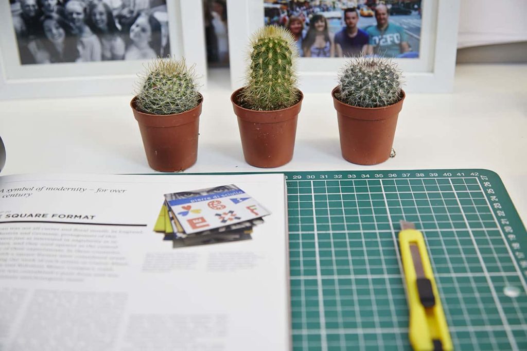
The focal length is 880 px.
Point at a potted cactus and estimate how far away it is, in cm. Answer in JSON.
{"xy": [268, 100], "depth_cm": 65.1}
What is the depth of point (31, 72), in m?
0.799
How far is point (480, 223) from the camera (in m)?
0.589
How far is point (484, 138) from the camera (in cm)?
70.4
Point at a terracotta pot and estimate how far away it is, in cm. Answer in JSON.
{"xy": [266, 133], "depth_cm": 65.8}
